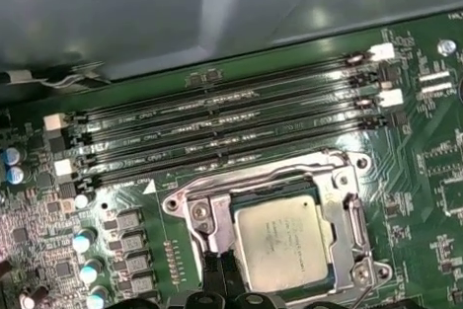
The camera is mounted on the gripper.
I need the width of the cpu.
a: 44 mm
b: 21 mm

a: 44 mm

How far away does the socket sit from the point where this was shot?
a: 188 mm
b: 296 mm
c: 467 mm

a: 188 mm

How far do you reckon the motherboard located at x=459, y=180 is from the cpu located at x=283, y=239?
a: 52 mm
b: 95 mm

b: 95 mm

